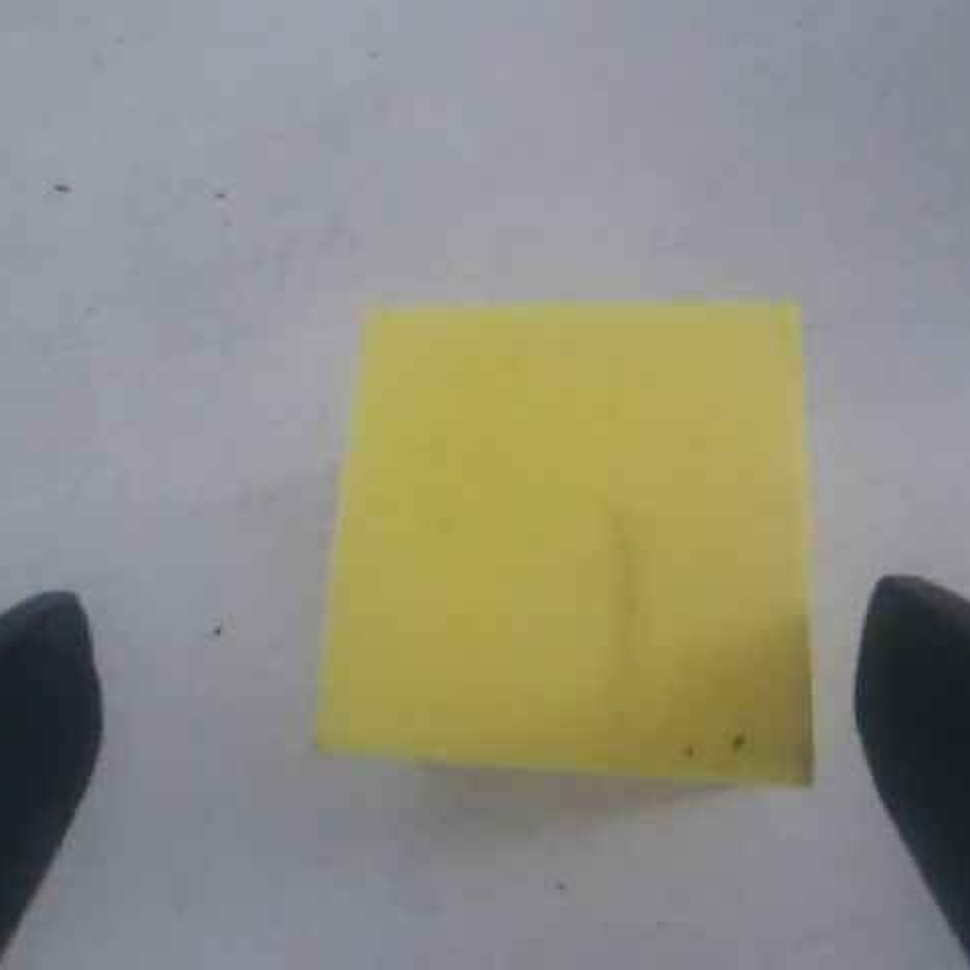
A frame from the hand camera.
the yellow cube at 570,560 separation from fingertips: 1.9 cm
